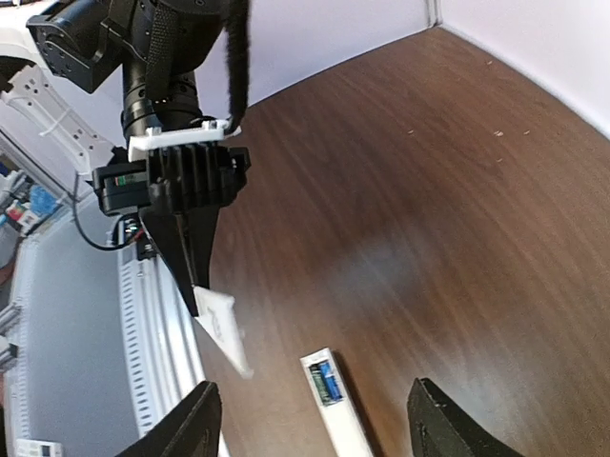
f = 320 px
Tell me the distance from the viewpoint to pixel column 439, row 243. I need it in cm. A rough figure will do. Its depth is about 37 cm.
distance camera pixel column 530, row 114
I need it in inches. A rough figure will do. Close to 17 in.
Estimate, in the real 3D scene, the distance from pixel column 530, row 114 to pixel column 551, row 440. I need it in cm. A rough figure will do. Around 47 cm.
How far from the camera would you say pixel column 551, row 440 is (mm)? Its depth is about 212 mm.
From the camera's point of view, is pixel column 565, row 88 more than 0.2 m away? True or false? true
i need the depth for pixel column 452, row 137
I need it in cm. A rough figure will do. Looks like 45 cm.
